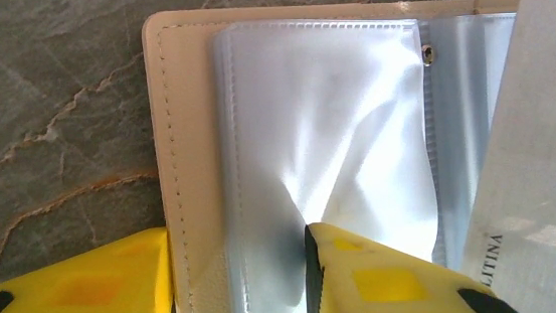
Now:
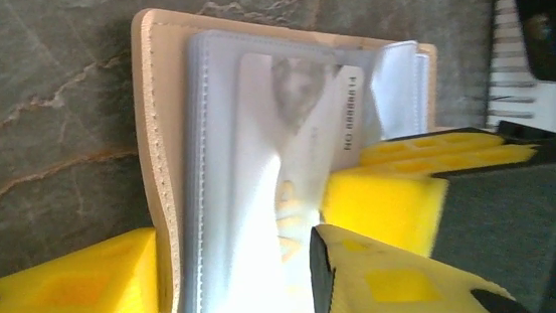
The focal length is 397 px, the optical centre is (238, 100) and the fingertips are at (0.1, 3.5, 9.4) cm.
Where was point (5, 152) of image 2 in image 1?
[7, 190]
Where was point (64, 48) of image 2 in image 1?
[49, 80]
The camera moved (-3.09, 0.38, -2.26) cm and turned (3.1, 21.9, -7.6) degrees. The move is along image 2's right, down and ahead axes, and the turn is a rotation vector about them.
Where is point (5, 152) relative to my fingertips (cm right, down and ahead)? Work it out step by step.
Match in image 1: (7, 190)
Lens distortion: small
Corrected for the turn = (7, 190) rotated by (-3.1, -21.9, 7.6) degrees = (-298, 198)
Shift in x = -298 − 5 = -303 px
Pixels from centre = -298 − 238 = -536 px
Depth = (focal length × move right − pixels from centre × move ahead) ÷ shift = (397 × (-3.09) − (-536) × (-2.26)) ÷ (-303) = (-1226.73 − 1211.36) ÷ (-303) = -2438.09 ÷ (-303) = 8.0 cm
Right of the camera = (x − centre x) × depth ÷ focal length = (5 − 238) × 8.0 ÷ 397 = -4.7 cm
Down from the camera = (y − centre y) × depth ÷ focal length = (152 − 100) × 8.0 ÷ 397 = 1.0 cm
Offset = (right, down, depth) − fingertips = (-4.7, 1.0, 8.0) − (0.1, 3.5, 9.4) = (-4.8, -2.5, -1.4) cm
Would the fingertips close on that exact spot? no
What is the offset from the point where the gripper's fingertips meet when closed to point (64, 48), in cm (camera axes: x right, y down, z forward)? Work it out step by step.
Match in image 1: (49, 80)
Lens distortion: small
Corrected for the turn = (49, 80) rotated by (-3.1, -21.9, 7.6) degrees = (-186, 53)
Shift in x = -186 − 64 = -250 px
Pixels from centre = -186 − 238 = -424 px
Depth = (focal length × move right − pixels from centre × move ahead) ÷ shift = (397 × (-3.09) − (-424) × (-2.26)) ÷ (-250) = (-1226.73 − 958.24) ÷ (-250) = -2184.97 ÷ (-250) = 8.7 cm
Right of the camera = (x − centre x) × depth ÷ focal length = (64 − 238) × 8.7 ÷ 397 = -3.8 cm
Down from the camera = (y − centre y) × depth ÷ focal length = (48 − 100) × 8.7 ÷ 397 = -1.1 cm
Offset = (right, down, depth) − fingertips = (-3.8, -1.1, 8.7) − (0.1, 3.5, 9.4) = (-3.9, -4.6, -0.7) cm
Would the fingertips close on that exact spot? no
